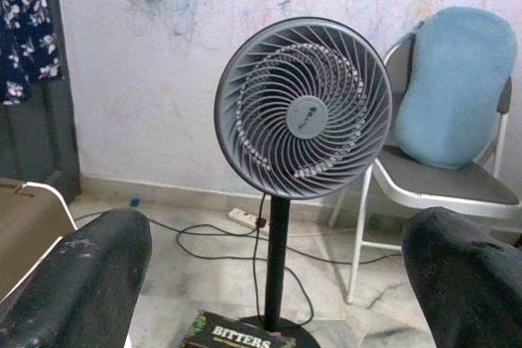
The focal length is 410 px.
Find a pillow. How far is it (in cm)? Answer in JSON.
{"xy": [463, 55], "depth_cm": 110.0}
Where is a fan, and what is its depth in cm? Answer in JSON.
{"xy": [303, 111], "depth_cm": 56.3}
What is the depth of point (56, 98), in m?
1.17
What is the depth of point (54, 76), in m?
0.98
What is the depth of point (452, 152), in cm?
114.5
